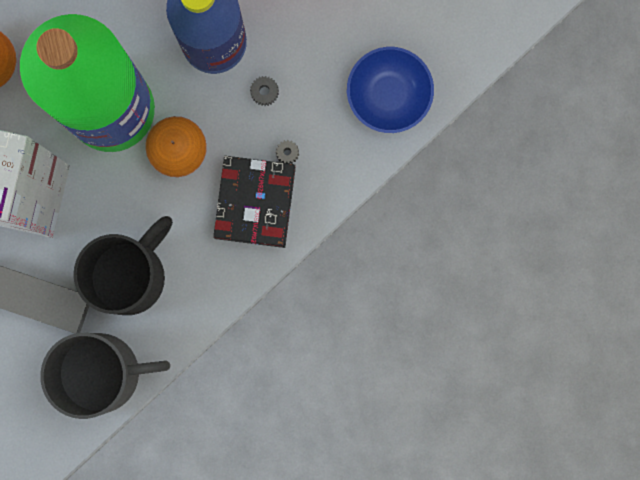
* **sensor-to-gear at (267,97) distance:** 5 feet
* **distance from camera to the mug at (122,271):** 5 feet
